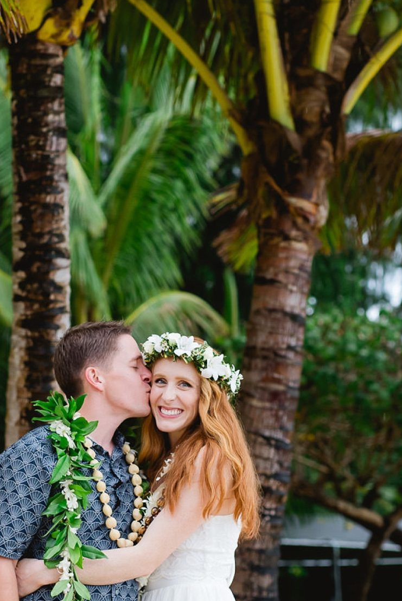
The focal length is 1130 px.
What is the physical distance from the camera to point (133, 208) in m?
13.5

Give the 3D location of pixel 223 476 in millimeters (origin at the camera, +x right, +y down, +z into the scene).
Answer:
(65, 501, 3192)

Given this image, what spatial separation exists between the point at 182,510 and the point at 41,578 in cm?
44

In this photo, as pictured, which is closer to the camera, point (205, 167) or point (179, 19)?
point (179, 19)

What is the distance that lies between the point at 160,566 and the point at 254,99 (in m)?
4.37

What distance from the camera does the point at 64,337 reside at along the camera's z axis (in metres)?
3.36

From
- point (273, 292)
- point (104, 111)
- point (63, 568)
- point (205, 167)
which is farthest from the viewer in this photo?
point (104, 111)

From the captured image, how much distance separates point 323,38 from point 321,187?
2.93 feet

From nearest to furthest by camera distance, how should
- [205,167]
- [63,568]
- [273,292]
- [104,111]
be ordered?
[63,568], [273,292], [205,167], [104,111]

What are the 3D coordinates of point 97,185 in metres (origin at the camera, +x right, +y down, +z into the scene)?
(-1.28, -1.42, 14.05)

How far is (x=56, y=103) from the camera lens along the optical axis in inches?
224

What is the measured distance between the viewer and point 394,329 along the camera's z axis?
1388cm

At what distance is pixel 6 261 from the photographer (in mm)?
14411

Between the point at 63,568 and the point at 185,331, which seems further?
the point at 185,331

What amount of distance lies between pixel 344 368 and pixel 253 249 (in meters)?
4.78

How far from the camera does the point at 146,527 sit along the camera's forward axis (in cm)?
321

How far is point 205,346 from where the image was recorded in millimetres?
3410

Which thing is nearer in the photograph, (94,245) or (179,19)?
(179,19)

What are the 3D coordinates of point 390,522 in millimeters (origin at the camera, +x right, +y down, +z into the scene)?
(2413, 2832, 14383)

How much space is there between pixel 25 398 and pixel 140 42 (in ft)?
10.8

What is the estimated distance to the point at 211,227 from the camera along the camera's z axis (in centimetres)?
2169

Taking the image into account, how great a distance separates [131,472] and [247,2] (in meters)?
4.68

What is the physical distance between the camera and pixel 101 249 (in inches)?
537
